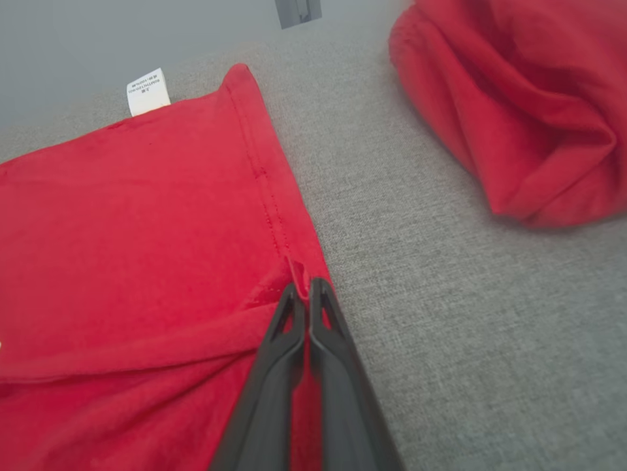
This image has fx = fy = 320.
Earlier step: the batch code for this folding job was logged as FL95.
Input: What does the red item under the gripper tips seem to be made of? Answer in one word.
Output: Fabric
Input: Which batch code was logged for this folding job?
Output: The batch code logged was FL95.
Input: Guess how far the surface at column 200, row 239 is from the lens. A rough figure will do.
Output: 141 mm
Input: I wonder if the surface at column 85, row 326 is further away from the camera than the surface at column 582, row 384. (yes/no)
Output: Yes
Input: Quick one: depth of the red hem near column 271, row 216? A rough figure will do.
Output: 141 mm
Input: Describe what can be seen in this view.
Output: A dark two-fingered gripper reaches in from the bottom, with its tips close together at a fold of red cloth. The cloth lies on a grey surface and has a small white tag at its far edge. Another crumpled red piece sits at the upper right.
